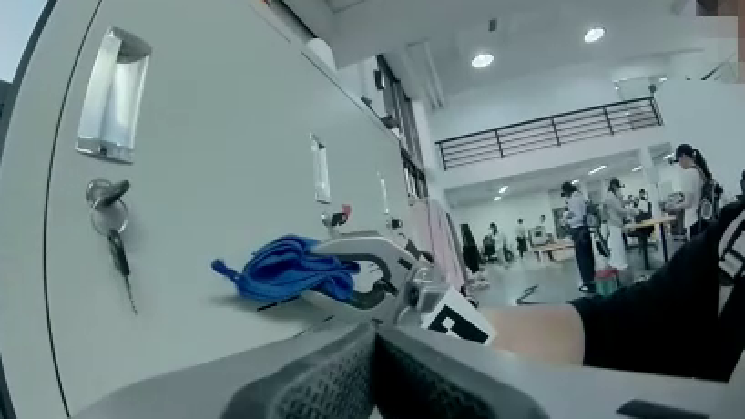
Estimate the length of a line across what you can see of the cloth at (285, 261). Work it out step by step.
True span ≈ 6.0 cm
Opposite edges: (284, 237), (287, 301)
Apparent span = √((287 - 284)² + (301 - 237)²) = 64 px
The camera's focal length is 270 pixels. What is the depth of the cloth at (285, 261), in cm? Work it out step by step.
Depth = focal length × true span / apparent span = 270 × 6.0 / 64 = 25.3 cm
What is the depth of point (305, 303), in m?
0.31
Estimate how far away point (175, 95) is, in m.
0.20
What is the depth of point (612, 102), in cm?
494.5
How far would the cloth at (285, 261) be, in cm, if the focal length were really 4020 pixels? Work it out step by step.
Depth = focal length × true span / apparent span = 4020 × 6.0 / 64 = 376.9 cm
